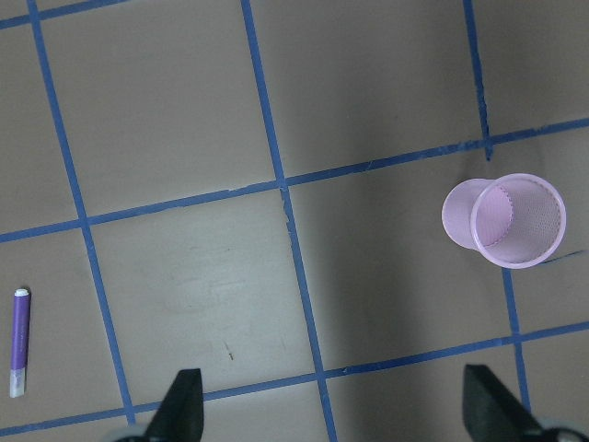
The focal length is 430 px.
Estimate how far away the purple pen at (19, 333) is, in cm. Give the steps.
True span ~ 13.7 cm
Opposite edges: (17, 396), (22, 289)
Span in the image = sqrt((22 - 17)**2 + (396 - 289)**2) = 107 px
Distance = focal length * true span / span in the image = 430 * 13.7 / 107 = 55.1 cm
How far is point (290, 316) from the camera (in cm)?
51.6
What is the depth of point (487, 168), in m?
0.495
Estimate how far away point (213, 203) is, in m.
0.504
